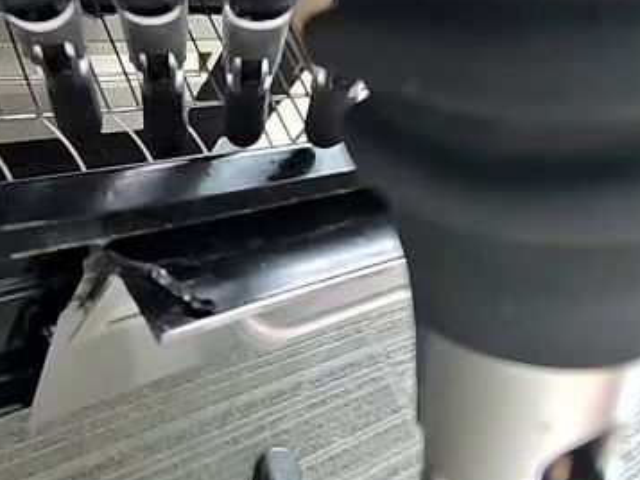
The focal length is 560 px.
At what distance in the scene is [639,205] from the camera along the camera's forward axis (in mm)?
55

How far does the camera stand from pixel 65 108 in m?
0.16

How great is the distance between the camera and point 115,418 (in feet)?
2.17

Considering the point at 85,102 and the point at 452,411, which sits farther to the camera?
the point at 85,102

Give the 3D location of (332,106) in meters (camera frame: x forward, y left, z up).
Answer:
(0.166, -0.003, 0.039)

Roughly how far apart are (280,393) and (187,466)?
0.17 meters

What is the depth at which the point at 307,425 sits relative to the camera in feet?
2.62

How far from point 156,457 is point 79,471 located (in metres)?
0.09

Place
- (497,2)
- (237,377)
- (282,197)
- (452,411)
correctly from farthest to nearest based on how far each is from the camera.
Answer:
1. (237,377)
2. (282,197)
3. (452,411)
4. (497,2)

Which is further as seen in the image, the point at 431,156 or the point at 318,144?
the point at 318,144

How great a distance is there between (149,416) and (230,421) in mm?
111

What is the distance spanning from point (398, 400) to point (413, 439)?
0.06 meters

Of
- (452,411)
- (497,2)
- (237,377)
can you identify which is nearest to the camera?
(497,2)

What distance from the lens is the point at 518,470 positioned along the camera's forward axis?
0.276ft

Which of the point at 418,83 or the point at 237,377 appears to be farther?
the point at 237,377

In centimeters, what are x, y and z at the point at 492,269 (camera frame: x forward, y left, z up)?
(6.5, -1.8, -0.3)

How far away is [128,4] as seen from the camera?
136 millimetres

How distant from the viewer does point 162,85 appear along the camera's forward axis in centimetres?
16.2

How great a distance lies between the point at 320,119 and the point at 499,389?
11.1 centimetres

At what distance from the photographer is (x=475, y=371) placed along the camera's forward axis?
0.08 metres

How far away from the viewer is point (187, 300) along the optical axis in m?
0.14

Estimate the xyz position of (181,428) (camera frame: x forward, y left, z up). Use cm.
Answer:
(70.1, 17.9, -24.5)

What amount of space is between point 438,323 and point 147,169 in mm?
96
